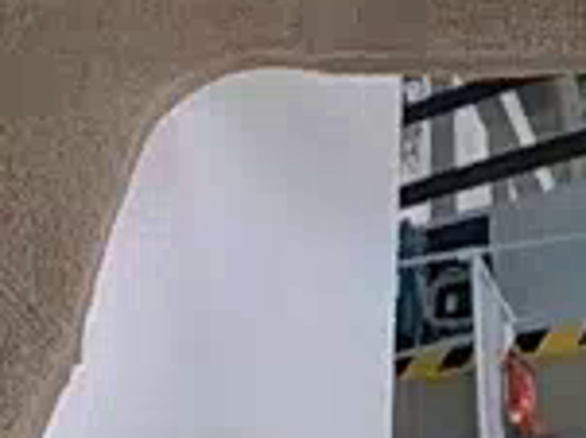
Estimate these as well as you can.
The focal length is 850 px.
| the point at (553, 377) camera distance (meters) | 2.220 |
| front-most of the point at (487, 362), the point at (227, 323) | point at (227, 323) |
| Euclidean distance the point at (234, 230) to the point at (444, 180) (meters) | 1.805 |
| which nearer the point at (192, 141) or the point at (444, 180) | point at (192, 141) |
